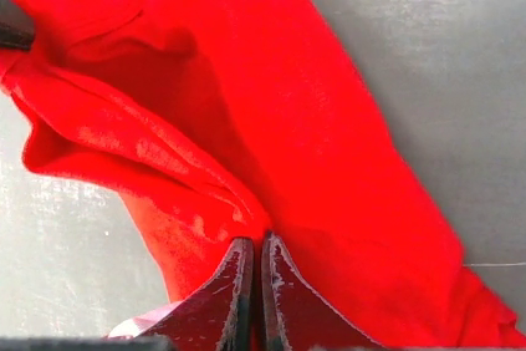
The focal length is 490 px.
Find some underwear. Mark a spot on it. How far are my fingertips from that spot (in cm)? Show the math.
Where the fingertips would meet: at (260, 247), depth: about 14.9 cm
Underwear: at (285, 128), depth: about 14.9 cm
Ahead = object depth - fingertip depth = 14.9 - 14.9 = 0.0 cm
Right of the fingertips: about 0.8 cm
Down from the fingertips: about -3.6 cm
Straight-line distance = sqrt(ahead^2 + right^2 + down^2) = sqrt(0.0^2 + 0.8^2 + (-3.6)^2) = 3.7 cm
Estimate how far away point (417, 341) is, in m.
0.146
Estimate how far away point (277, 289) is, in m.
0.100
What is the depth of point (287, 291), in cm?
9.9
